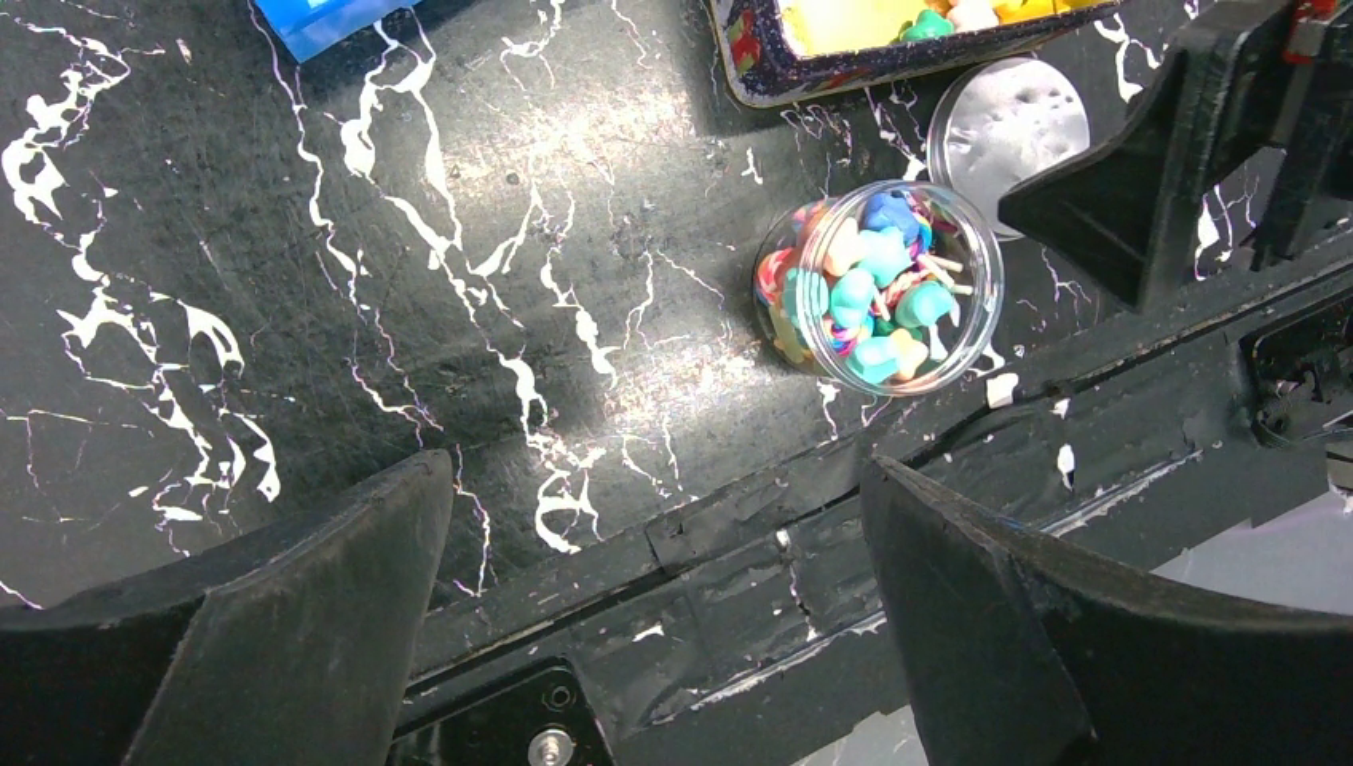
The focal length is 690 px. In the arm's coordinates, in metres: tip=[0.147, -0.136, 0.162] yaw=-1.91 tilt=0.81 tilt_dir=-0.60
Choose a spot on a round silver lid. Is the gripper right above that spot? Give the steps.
Round silver lid: pixel (1007, 126)
Spot straight below the gripper: (563, 397)
Offset right in the picture ≈ 0.208 m
Offset up in the picture ≈ 0.124 m
Picture right, in the arm's axes = (cos(yaw), sin(yaw)) = (cos(-1.91), sin(-1.91)) = (-0.333, -0.943)
Picture up, in the arm's axes = (-sin(yaw), cos(yaw)) = (0.943, -0.333)
Move = offset right · picture right + offset up · picture up = 0.208 · (-0.333, -0.943) + 0.124 · (0.943, -0.333) = (0.048, -0.237) m
Goal = tip + move = (0.147, -0.136) + (0.048, -0.237) = (0.195, -0.373) m
Length of the move = √(0.048² + (-0.237)²) = 0.242 m
Lined up (within 0.02 m)? 0.242 ≥ 0.02, so no
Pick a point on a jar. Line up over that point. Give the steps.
Jar: pixel (804, 280)
Spot straight below the gripper: (563, 397)
Offset right in the picture ≈ 0.085 m
Offset up in the picture ≈ 0.048 m
Picture right, in the arm's axes = (cos(yaw), sin(yaw)) = (cos(-1.91), sin(-1.91)) = (-0.333, -0.943)
Picture up, in the arm's axes = (-sin(yaw), cos(yaw)) = (0.943, -0.333)
Move = offset right · picture right + offset up · picture up = 0.085 · (-0.333, -0.943) + 0.048 · (0.943, -0.333) = (0.017, -0.096) m
Goal = tip + move = (0.147, -0.136) + (0.017, -0.096) = (0.164, -0.232) m
Length of the move = √(0.017² + (-0.096)²) = 0.097 m
Lined up before moving (within 0.02 m)? 0.097 ≥ 0.02, so no
